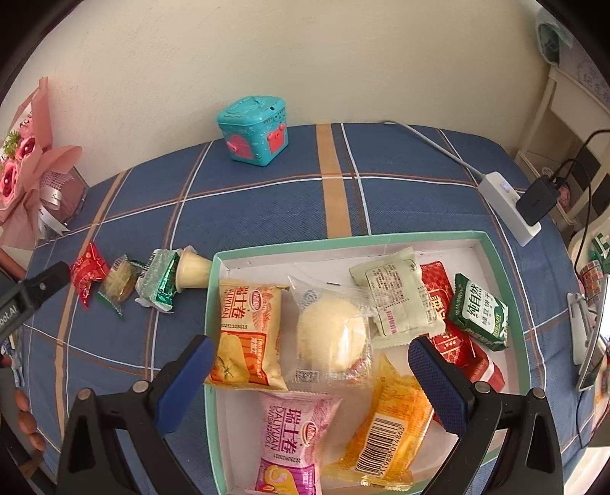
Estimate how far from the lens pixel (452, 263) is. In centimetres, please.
22 cm
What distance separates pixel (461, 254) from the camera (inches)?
9 in
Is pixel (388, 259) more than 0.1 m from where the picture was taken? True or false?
true
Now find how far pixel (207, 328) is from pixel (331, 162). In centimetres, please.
25 cm
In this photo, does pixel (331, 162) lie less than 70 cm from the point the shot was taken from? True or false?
true
